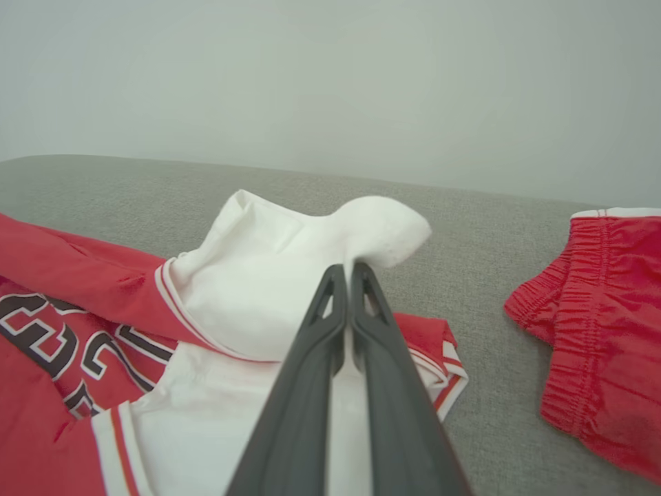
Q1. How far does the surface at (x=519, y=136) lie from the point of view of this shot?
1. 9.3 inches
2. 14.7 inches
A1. 2.

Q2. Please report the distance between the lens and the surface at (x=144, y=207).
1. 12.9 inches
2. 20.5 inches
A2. 1.

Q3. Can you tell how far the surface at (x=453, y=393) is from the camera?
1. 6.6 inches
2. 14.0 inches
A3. 1.

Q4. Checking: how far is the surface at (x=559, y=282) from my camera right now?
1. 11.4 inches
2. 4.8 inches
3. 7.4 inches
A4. 3.

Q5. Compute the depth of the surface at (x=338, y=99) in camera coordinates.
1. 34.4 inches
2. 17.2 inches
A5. 2.

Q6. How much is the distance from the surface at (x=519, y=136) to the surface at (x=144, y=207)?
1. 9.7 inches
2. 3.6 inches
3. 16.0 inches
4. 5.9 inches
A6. 3.

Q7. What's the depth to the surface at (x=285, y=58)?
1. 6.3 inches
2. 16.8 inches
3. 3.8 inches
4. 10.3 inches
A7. 2.

